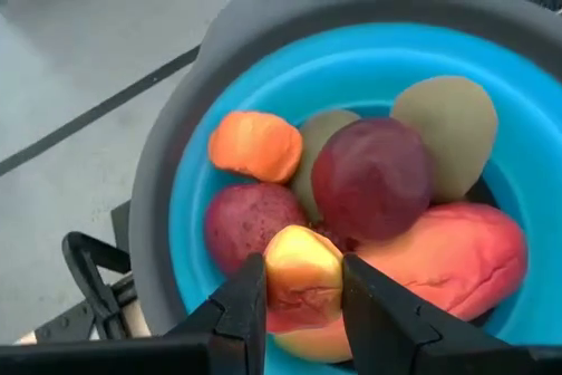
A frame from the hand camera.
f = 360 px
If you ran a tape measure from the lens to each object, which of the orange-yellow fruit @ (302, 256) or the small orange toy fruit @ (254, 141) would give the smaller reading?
The orange-yellow fruit
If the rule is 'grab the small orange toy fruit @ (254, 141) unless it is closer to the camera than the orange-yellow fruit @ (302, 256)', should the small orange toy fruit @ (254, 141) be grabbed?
Yes
